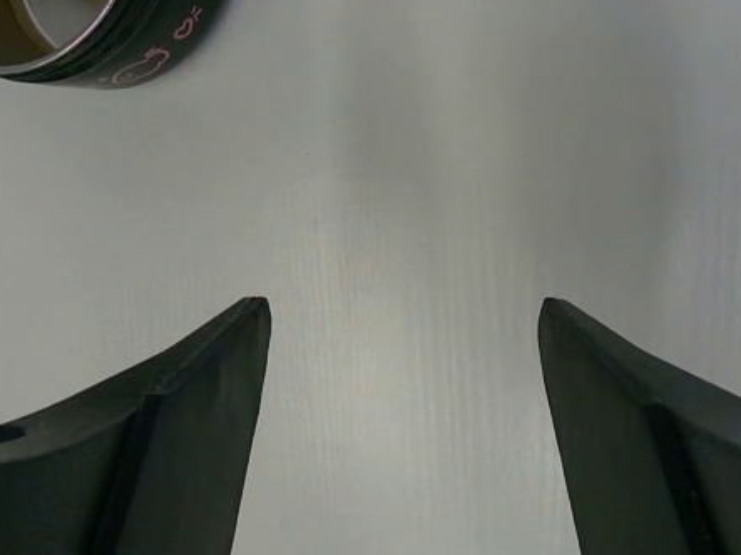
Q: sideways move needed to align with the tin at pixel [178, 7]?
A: Close to 3.3 in to the left.
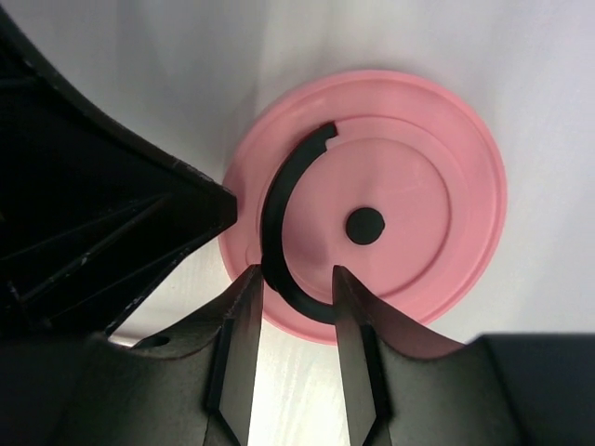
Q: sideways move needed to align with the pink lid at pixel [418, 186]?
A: Close to 2.0 in to the right.
